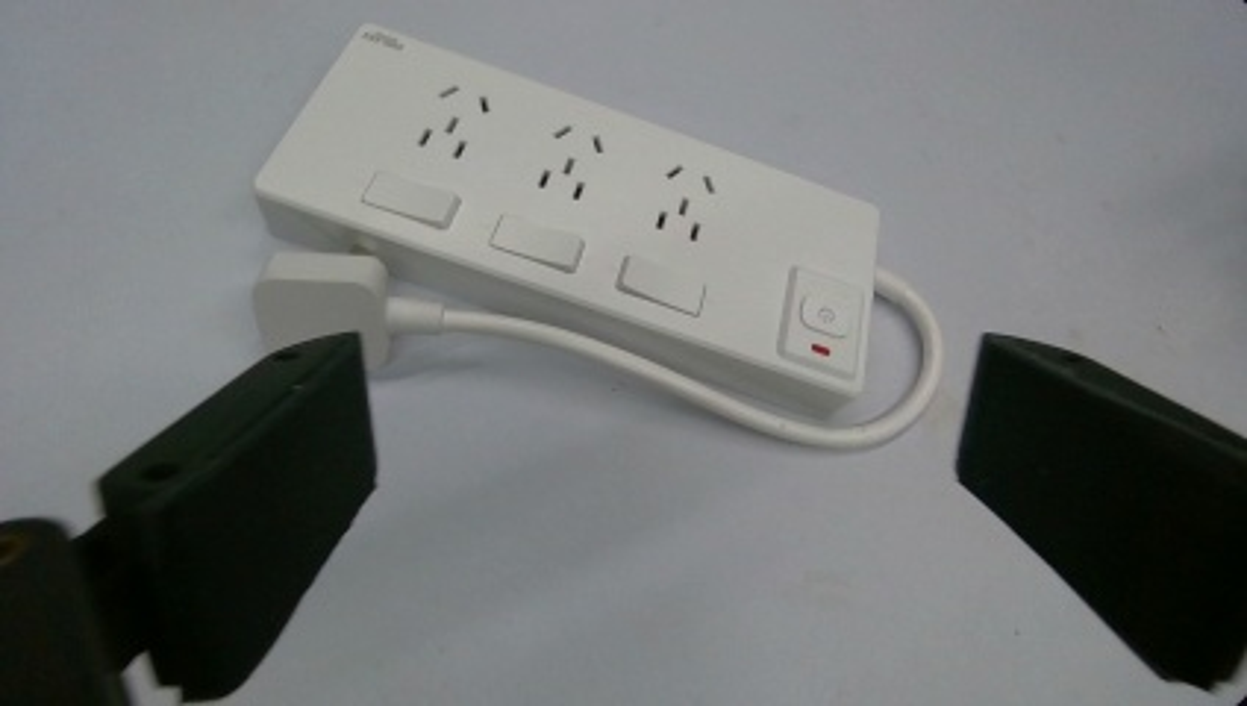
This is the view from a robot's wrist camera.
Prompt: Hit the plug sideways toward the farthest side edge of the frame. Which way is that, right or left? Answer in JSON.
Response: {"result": "right"}

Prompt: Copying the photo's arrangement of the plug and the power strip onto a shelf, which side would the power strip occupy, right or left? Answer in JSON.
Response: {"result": "right"}

